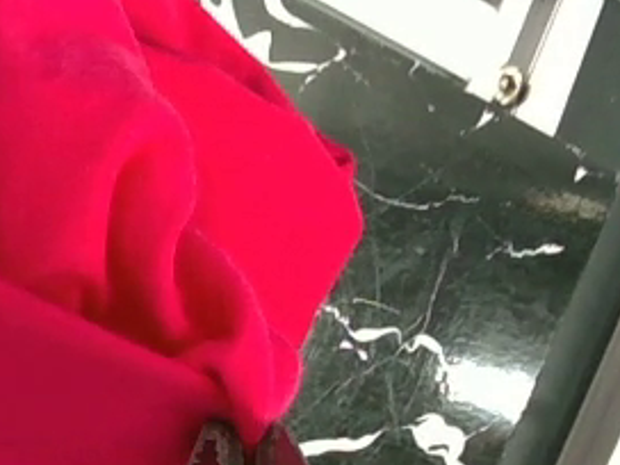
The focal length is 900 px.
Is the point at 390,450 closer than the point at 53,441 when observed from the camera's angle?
No

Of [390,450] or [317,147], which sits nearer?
[317,147]

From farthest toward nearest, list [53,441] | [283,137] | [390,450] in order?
[390,450], [283,137], [53,441]

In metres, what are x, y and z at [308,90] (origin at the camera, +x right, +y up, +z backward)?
(-0.001, 0.035, -0.228)

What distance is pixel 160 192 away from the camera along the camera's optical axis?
0.453 feet

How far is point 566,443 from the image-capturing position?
0.307 m

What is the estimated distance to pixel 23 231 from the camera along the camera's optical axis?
0.439 ft

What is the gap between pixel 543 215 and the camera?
26.6cm

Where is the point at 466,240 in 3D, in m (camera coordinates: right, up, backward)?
(0.044, -0.003, -0.256)

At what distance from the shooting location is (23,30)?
13.8cm

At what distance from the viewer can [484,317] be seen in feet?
0.863

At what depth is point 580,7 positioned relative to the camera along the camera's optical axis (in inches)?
11.15

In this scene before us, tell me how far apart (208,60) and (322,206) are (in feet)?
0.129

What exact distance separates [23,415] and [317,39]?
0.127 meters

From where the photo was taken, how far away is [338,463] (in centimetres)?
24.8

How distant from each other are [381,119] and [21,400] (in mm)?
133

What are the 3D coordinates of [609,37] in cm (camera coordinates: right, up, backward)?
(9.3, 6.0, -29.0)

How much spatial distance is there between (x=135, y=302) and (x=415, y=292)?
0.127m

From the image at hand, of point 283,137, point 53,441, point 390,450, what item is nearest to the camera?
point 53,441

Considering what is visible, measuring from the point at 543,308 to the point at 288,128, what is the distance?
11.9 cm

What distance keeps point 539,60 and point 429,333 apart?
90 millimetres

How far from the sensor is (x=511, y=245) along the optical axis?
0.263 m
